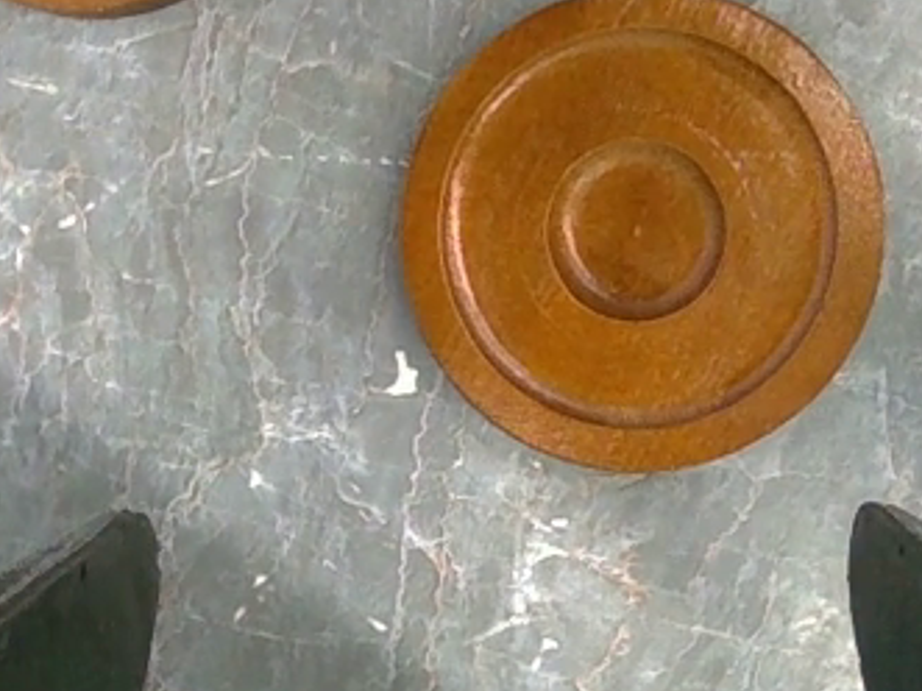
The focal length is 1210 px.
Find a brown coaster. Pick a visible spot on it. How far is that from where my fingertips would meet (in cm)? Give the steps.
Where the fingertips would meet: at (496, 536), depth ≈ 14.9 cm
Brown coaster: at (644, 202), depth ≈ 27.6 cm
Forward = object depth - fingertip depth = 27.6 - 14.9 = 12.7 cm
Right of the fingertips ≈ 3.2 cm
Down from the fingertips ≈ -6.1 cm
Straight-line distance = sqrt(forward^2 + right^2 + down^2) = sqrt(12.7^2 + 3.2^2 + (-6.1)^2) = 14.4 cm
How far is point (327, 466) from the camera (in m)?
0.300
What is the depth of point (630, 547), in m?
0.295
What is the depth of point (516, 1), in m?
0.277
